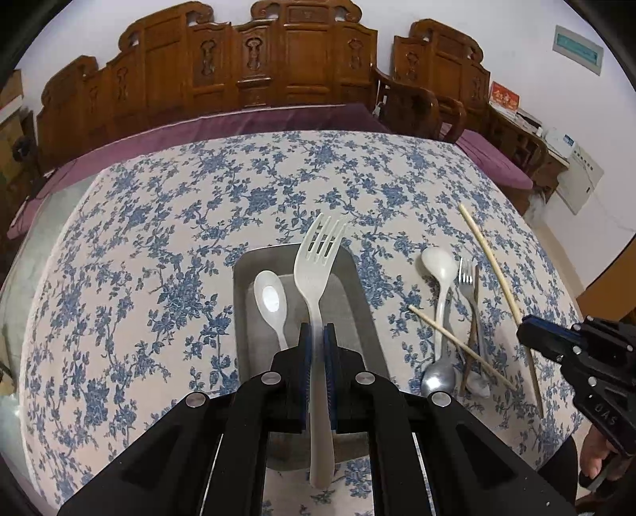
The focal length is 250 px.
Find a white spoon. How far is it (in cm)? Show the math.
Pixel: (268, 287)
Edges: (260, 313), (287, 306)
Apparent size = sqrt((287 - 260)^2 + (313 - 306)^2) = 28 px
True size ≈ 2.9 cm
Distance = focal length * true size / apparent size = 250 * 2.9 / 28 = 25.9 cm
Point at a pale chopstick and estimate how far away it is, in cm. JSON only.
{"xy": [418, 312], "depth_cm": 27.2}
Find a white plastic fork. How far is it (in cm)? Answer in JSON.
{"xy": [314, 260], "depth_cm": 17.1}
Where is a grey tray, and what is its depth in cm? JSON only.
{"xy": [343, 303], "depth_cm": 27.8}
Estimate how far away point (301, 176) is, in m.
0.42
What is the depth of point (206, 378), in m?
0.22
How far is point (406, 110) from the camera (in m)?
0.74
